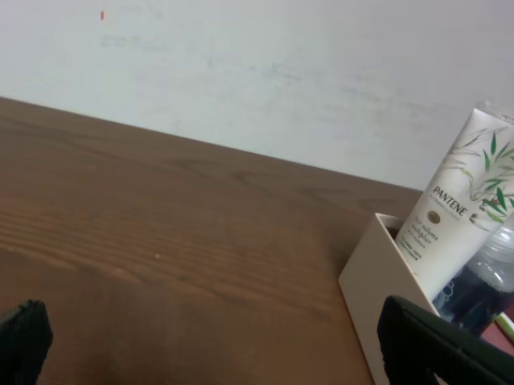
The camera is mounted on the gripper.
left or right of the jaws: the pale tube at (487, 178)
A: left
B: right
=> B
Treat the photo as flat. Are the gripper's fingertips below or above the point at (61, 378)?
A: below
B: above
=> B
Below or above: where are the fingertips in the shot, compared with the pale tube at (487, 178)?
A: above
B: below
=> B
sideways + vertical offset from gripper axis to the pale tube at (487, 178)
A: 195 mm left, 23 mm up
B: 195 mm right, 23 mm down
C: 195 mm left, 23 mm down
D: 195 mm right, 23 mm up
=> B
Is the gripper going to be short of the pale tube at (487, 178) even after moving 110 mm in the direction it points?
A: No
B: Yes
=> B
